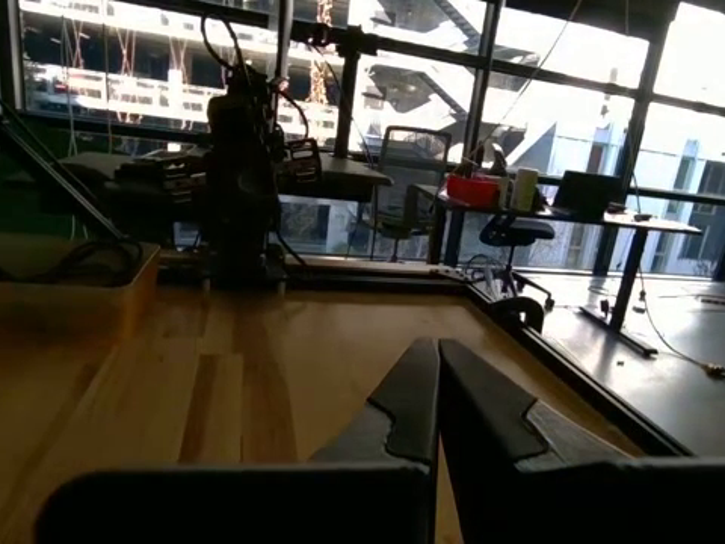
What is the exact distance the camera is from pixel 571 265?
4.090m

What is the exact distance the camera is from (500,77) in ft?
11.885

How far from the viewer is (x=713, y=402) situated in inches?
93.27

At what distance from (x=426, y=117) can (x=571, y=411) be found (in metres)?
3.280

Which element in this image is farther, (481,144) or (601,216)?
(481,144)

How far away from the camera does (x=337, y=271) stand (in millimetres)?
843

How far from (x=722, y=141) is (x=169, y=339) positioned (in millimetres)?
5307

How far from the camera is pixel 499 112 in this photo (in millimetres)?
3692

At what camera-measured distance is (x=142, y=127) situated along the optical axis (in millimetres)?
3249

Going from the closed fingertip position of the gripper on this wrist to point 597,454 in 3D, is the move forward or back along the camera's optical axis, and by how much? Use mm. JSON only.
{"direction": "back", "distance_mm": 51}

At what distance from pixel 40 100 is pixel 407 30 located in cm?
238.4

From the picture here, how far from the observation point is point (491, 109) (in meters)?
3.670

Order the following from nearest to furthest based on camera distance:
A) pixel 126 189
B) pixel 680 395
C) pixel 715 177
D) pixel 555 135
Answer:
pixel 126 189, pixel 680 395, pixel 555 135, pixel 715 177

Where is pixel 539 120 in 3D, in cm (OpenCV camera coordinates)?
(141.7, -120.9, 379.3)

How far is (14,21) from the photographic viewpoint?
9.740 feet

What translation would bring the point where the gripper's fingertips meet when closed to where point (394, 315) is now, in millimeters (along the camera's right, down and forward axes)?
(31, 45, 611)

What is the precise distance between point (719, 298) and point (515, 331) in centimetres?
475.6

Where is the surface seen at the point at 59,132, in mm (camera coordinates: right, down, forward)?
(-1852, -857, 3102)

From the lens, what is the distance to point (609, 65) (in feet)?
12.509

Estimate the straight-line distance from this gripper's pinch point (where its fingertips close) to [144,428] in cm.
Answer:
37.3

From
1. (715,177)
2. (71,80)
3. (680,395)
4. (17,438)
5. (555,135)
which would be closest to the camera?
(17,438)

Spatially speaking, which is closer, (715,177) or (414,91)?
(414,91)

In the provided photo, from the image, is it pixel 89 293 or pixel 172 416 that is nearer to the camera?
pixel 172 416

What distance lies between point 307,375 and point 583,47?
13.549 feet

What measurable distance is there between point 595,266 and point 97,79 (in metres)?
4.012

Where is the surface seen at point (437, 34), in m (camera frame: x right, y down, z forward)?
(0.531, -1.676, 3.399)

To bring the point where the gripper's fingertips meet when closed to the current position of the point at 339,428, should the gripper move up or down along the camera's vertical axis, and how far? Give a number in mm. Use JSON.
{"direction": "down", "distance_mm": 119}
